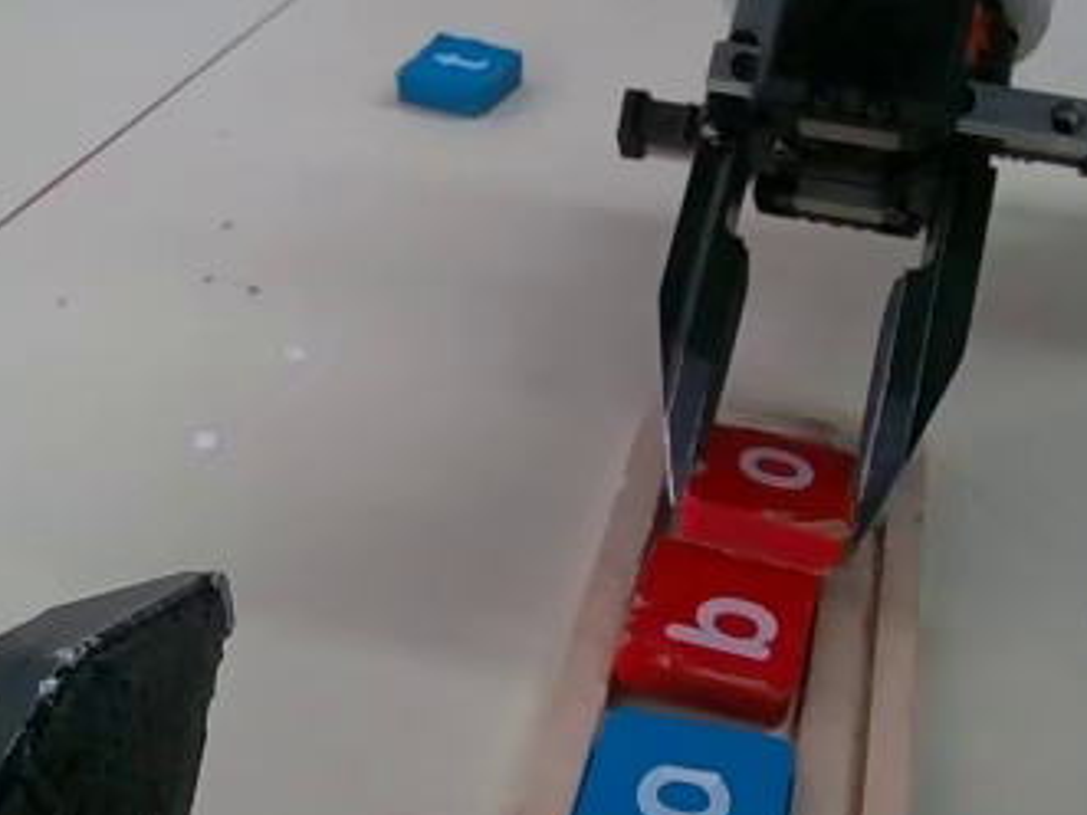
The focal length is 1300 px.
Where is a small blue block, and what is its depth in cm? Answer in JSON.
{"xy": [461, 77], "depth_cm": 38.3}
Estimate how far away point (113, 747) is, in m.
0.078
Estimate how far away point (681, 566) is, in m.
0.231
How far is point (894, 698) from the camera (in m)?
0.215
